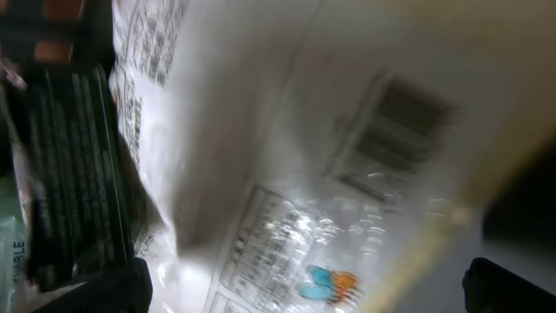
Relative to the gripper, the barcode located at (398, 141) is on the right.
